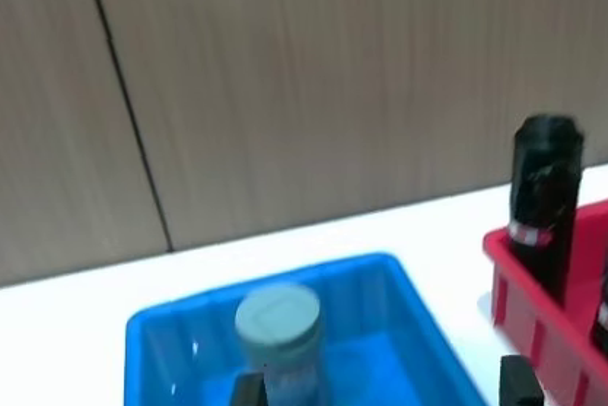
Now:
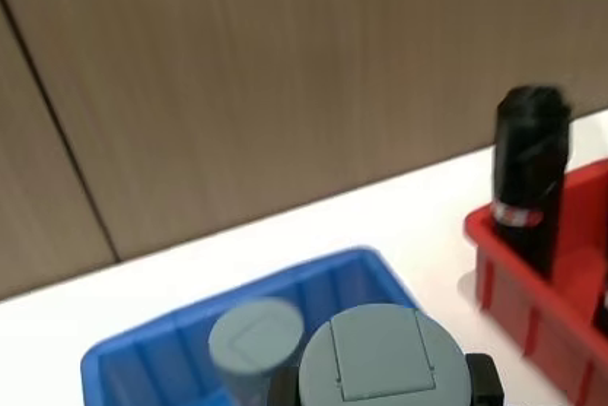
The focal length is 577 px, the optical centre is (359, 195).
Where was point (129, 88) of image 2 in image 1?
[197, 95]
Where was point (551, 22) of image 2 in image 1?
[594, 66]
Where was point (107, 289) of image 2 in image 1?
[158, 273]
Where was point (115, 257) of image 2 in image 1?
[169, 247]
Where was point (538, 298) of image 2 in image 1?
[543, 313]
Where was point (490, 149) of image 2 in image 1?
hidden
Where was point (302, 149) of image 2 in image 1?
[346, 165]
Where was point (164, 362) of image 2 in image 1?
[197, 333]
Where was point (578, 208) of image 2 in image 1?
[594, 239]
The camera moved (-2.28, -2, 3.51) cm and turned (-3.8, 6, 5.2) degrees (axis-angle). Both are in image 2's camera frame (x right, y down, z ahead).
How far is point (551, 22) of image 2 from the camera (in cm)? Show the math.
In image 1: (594, 66)
Lens distortion: small
Without the rotation = (594, 66) rotated by (3.8, -6, -5.2) degrees = (516, 13)
Disparity in x = 516 - 551 = -35 px
Pixels from centre = 516 - 359 = 157 px
Depth = (focal length * move right - pixels from centre * move ahead) / disparity = (577 * (-2.28) - 157 * 3.51) / (-35) = (-1315.56 - 551.07) / (-35) = -1866.63 / (-35) = 53.3 cm
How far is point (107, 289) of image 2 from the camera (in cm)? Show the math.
In image 1: (158, 273)
Lens distortion: small
Without the rotation = (158, 273) rotated by (3.8, -6, -5.2) degrees = (96, 258)
Disparity in y = 258 - 289 = -31 px
Pixels from centre = 258 - 195 = 63 px
Depth = (focal length * move down - pixels from centre * move ahead) / disparity = (577 * (-2) - 63 * 3.51) / (-31) = (-1154 - 221.13) / (-31) = -1375.13 / (-31) = 44.4 cm
